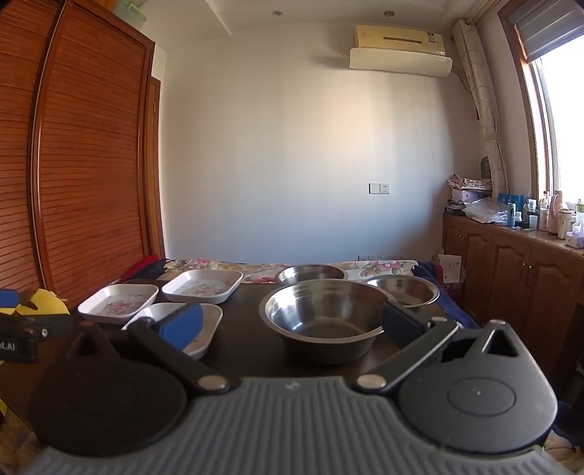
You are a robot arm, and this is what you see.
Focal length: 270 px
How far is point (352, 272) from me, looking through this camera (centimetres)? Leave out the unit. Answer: 138
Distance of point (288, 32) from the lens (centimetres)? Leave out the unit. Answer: 193
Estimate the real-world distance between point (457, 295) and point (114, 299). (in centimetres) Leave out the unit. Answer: 208
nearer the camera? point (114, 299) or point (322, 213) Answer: point (114, 299)
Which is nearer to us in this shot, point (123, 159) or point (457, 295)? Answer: point (123, 159)
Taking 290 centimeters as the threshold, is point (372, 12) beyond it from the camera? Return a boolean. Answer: false
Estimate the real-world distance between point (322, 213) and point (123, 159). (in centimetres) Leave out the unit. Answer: 155
